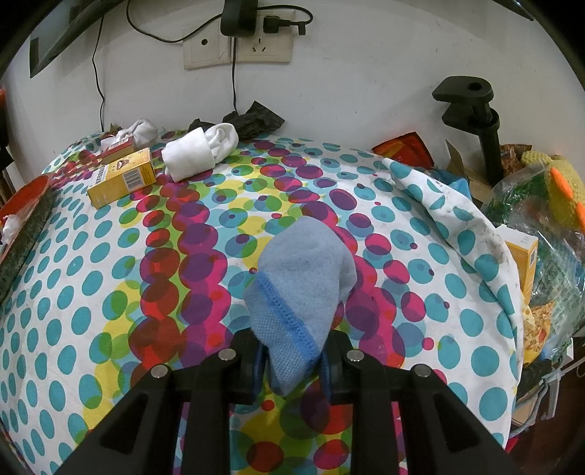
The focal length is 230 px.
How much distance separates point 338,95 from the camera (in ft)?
0.803

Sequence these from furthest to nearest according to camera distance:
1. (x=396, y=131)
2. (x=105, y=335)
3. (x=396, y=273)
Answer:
(x=396, y=131), (x=396, y=273), (x=105, y=335)

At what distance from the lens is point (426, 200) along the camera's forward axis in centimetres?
17.7

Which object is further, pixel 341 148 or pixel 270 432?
pixel 341 148

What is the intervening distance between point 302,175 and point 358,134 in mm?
131

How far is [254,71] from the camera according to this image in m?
0.238

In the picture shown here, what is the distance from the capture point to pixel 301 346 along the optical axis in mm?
79

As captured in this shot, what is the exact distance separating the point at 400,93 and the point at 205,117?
11.89 inches

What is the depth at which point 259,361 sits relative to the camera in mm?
77

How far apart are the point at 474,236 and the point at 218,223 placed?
0.732 ft

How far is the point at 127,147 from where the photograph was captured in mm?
206

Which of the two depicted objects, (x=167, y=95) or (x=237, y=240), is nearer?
(x=237, y=240)

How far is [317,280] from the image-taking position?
9.1 centimetres

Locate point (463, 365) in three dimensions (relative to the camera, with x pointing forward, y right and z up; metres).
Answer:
(0.105, 0.121, -0.079)

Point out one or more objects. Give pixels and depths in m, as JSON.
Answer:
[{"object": "yellow cardboard box", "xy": [123, 177], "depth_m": 0.190}, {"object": "light-blue sock", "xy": [300, 289], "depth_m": 0.088}, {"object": "dotted tablecloth", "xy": [110, 256], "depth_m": 0.151}]

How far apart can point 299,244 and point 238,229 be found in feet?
0.289

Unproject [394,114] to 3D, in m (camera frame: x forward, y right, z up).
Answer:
(0.240, 0.146, 0.190)

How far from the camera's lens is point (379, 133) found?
0.269m
